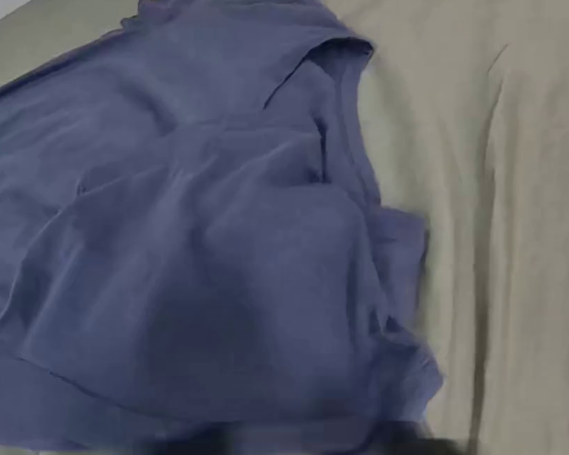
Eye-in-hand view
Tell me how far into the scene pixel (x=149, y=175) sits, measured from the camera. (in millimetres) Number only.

266

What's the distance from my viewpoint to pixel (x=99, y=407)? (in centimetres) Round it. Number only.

19

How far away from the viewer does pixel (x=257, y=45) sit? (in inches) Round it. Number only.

13

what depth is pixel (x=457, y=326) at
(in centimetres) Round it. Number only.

16

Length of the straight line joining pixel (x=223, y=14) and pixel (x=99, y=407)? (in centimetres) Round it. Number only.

38

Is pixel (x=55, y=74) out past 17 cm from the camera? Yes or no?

yes

